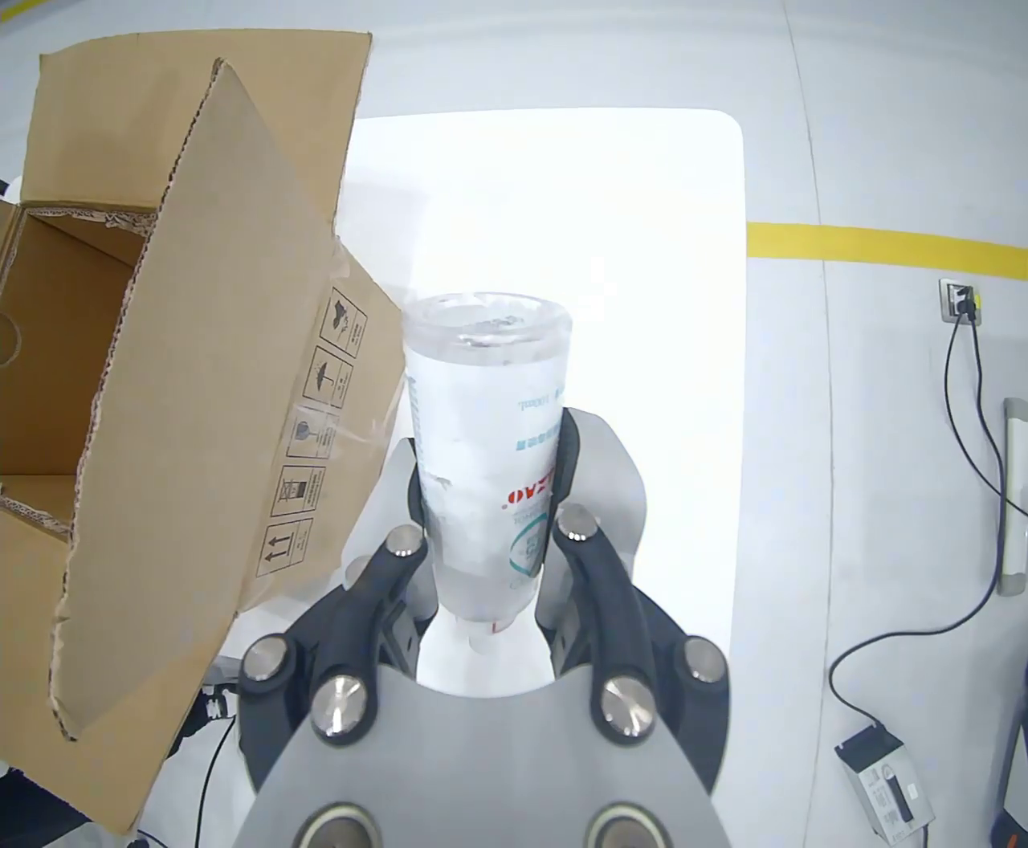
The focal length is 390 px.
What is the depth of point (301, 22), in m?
1.27
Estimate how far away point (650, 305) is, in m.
0.37
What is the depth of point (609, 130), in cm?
38.6
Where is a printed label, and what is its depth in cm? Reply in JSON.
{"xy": [483, 401], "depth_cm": 8.3}
